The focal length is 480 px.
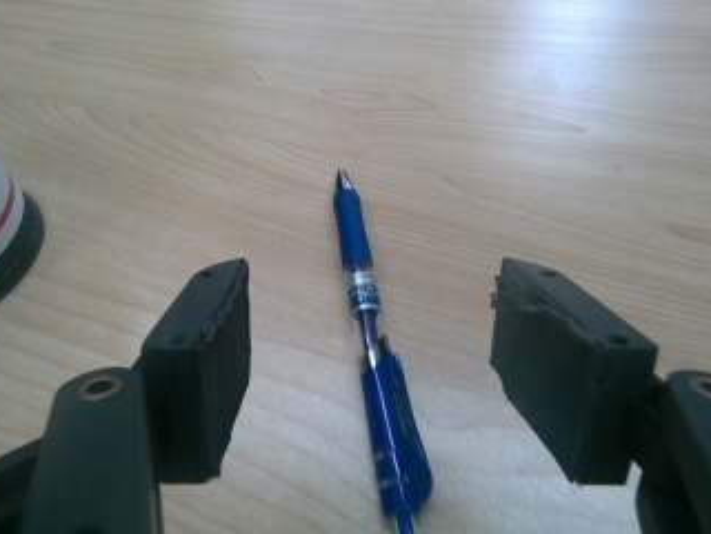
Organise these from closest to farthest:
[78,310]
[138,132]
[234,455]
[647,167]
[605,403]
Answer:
[605,403] < [234,455] < [78,310] < [647,167] < [138,132]

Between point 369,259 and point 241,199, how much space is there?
7.1 cm

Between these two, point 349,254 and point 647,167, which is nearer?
point 349,254

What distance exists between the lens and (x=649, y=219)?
20.4 cm

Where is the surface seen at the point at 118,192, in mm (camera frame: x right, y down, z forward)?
(-112, -35, 223)

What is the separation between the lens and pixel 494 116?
0.800 ft

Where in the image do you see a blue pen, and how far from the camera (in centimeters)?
(358, 277), 17.9 centimeters

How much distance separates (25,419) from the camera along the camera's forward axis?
16.1cm

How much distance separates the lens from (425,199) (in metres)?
0.214

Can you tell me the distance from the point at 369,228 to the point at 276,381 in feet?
0.249

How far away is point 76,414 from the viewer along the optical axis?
5.9cm

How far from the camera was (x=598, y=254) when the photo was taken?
7.64 inches

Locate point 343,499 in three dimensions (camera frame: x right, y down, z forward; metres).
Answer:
(-0.004, 0.070, 0.145)

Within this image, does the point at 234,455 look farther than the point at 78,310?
No

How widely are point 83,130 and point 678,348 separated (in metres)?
0.287

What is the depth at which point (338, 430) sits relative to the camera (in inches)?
6.18

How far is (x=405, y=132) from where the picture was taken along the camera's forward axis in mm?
240

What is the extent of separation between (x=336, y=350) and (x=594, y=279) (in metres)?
0.102
